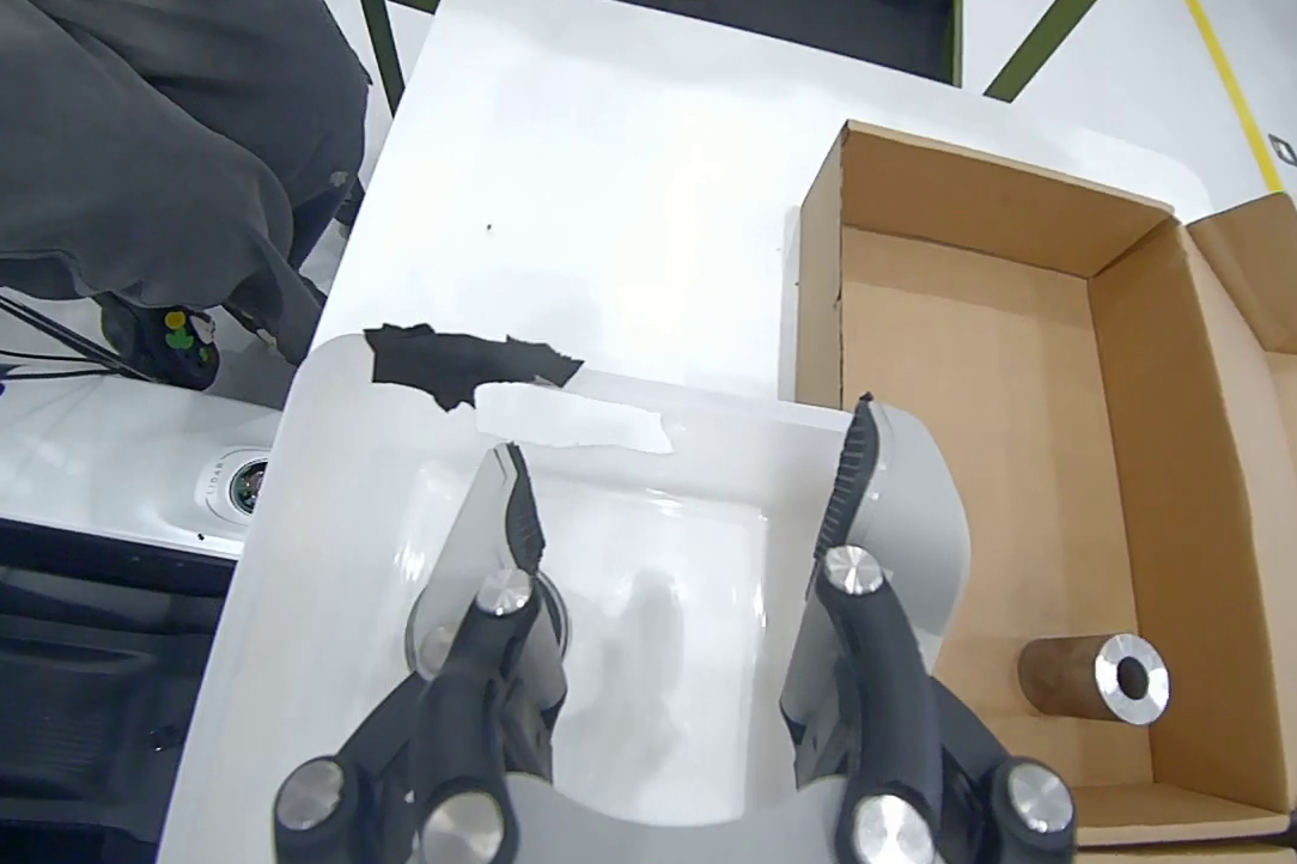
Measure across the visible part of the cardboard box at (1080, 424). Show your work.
Real span ~ 32.5 cm
Opposite edges: (1024, 166), (1172, 840)
Span in pixels = sqrt((1172 - 1024)**2 + (840 - 166)**2) = 690 px
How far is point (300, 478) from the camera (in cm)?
17.3
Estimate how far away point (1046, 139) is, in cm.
41.4
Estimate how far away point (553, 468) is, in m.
0.270
